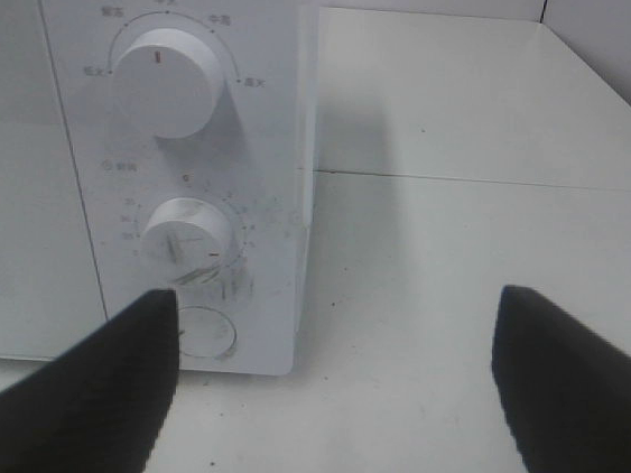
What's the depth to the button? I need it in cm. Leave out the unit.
28
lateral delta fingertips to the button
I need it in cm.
6 left
